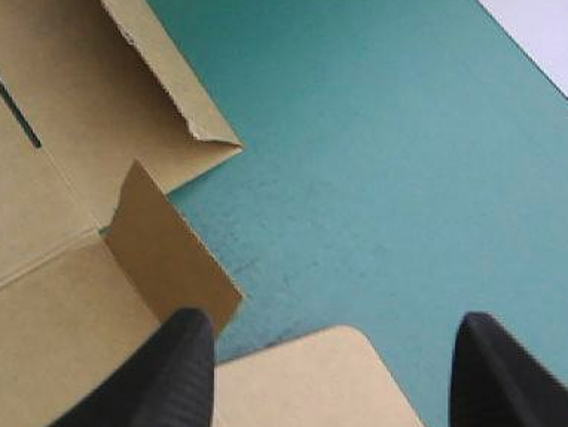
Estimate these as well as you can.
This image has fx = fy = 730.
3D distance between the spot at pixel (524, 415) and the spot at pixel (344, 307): 37.5cm
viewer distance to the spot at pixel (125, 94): 45.3cm
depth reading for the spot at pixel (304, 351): 44.8cm
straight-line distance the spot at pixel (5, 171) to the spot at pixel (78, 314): 9.0cm
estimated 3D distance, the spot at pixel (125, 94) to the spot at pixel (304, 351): 19.0cm
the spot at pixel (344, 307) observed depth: 46.0cm
